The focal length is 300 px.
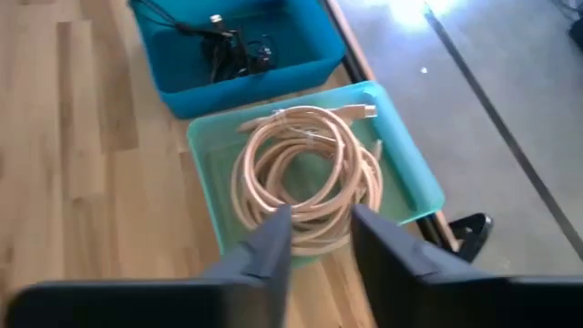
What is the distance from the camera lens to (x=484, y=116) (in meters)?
1.695

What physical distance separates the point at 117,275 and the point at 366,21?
1.976 meters

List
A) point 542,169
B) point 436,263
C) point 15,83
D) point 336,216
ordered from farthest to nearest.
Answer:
point 542,169 → point 15,83 → point 336,216 → point 436,263

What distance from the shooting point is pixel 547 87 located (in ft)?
6.149

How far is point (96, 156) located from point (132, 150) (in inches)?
1.64

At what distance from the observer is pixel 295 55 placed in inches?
18.77

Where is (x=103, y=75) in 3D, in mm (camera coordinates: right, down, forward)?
(-271, -125, 408)

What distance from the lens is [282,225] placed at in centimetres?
8.4

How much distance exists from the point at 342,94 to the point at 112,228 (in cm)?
32.1

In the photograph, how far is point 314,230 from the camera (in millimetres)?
295

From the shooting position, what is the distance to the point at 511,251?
1362 mm

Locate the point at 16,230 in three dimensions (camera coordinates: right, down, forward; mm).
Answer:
(-302, 71, 314)

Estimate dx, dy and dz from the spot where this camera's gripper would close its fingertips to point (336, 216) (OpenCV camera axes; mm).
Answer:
(28, 33, 183)

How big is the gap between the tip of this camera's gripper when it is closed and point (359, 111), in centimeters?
25.7

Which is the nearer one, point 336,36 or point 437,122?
point 336,36

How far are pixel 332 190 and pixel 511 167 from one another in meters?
1.636

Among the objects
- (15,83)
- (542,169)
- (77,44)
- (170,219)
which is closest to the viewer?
(170,219)

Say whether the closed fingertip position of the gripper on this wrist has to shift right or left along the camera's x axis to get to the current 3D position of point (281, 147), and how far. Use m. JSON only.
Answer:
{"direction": "left", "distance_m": 0.029}

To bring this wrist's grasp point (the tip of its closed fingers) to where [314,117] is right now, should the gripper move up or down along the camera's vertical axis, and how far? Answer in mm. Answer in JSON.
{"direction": "up", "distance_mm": 71}

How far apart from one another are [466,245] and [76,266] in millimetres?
445

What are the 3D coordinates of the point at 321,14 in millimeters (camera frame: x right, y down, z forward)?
(35, -225, 439)

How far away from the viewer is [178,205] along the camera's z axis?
35.4 cm

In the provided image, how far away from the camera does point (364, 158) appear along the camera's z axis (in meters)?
0.332

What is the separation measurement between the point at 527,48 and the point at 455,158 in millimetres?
1178

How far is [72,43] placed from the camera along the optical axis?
16.54 inches

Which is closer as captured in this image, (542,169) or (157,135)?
(157,135)
